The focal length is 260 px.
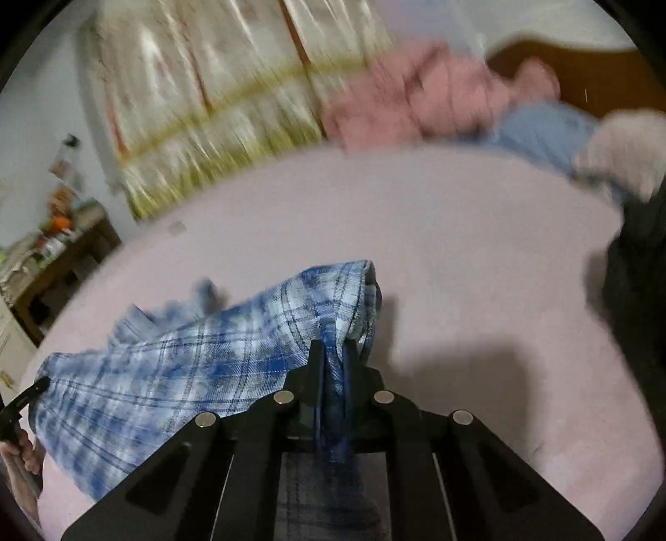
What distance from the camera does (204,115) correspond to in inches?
36.90

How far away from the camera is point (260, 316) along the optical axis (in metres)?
0.161

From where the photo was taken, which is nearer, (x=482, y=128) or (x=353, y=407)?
(x=353, y=407)

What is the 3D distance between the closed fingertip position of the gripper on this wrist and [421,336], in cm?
7.1

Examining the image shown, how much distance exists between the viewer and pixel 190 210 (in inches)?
32.59

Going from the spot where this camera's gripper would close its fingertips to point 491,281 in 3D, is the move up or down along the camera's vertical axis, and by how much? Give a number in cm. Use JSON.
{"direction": "up", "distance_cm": 3.6}

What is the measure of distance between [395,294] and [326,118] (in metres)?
0.965

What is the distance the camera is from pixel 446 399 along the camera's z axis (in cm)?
12.4

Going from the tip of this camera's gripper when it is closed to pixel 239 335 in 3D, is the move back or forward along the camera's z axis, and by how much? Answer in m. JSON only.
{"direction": "forward", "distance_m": 0.028}

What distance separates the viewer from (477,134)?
509mm

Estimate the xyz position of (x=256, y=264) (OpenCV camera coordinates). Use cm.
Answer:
(-10.1, -2.1, 33.0)

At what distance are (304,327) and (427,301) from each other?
104mm

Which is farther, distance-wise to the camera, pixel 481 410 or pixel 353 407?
pixel 481 410

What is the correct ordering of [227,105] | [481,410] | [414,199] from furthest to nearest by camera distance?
[227,105] > [414,199] > [481,410]

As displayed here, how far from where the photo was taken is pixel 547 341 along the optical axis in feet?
0.398

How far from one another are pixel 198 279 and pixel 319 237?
0.635 feet

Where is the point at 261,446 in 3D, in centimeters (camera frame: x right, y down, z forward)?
(-1.8, 4.1, 5.3)

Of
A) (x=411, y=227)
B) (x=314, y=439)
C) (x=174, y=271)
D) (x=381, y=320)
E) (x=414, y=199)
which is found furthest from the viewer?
(x=174, y=271)

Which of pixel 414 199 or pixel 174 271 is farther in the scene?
pixel 174 271

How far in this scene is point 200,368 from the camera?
0.151 meters

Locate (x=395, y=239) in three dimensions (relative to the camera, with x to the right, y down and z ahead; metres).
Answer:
(0.070, -0.047, 0.280)

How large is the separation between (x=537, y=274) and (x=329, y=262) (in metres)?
0.211

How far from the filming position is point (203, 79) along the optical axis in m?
0.817

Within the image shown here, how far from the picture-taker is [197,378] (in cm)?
14.7

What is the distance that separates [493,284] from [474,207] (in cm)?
15.4

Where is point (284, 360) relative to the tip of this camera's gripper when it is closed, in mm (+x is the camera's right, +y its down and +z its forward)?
(-27, 6, 3)

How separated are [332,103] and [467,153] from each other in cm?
61.4
